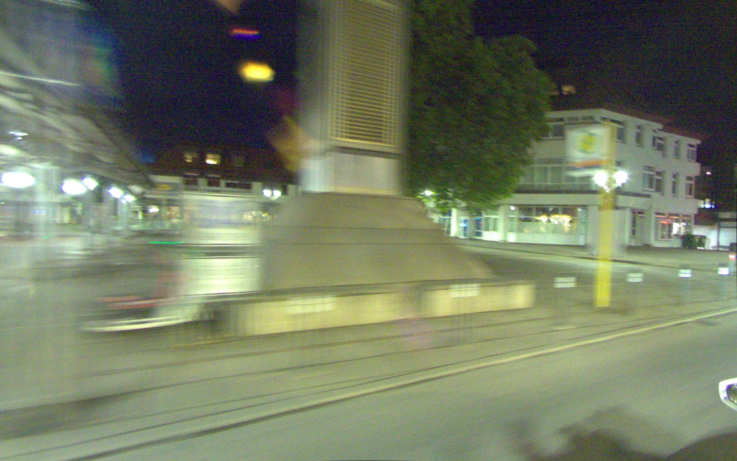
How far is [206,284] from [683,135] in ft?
168

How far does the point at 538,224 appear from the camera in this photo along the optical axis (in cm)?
3412

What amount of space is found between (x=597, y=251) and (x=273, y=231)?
250 inches

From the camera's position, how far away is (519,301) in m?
7.14

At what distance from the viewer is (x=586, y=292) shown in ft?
27.9

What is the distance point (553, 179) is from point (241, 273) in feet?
110

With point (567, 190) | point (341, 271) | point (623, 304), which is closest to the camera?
point (341, 271)

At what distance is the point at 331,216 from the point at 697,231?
56259 millimetres

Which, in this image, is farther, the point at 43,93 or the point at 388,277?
the point at 388,277

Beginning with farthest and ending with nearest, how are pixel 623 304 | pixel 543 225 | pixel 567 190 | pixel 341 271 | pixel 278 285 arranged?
pixel 543 225 → pixel 567 190 → pixel 623 304 → pixel 341 271 → pixel 278 285

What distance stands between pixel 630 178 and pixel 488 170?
22389 mm

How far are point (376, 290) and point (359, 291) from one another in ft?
0.97

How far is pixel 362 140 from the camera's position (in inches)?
299

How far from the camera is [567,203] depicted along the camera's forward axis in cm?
3318

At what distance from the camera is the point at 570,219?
33348 mm

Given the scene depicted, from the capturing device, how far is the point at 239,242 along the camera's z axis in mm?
4654

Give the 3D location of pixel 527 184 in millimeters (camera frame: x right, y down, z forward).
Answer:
(13506, -4059, 32570)

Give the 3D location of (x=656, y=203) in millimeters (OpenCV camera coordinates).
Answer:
(28971, -2940, 38364)

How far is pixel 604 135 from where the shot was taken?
740 centimetres

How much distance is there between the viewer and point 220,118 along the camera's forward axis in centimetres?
454

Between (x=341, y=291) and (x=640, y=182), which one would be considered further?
(x=640, y=182)

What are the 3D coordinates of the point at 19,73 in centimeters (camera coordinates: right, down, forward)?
(-261, -113, 280)

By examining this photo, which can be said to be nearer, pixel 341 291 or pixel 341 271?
pixel 341 291
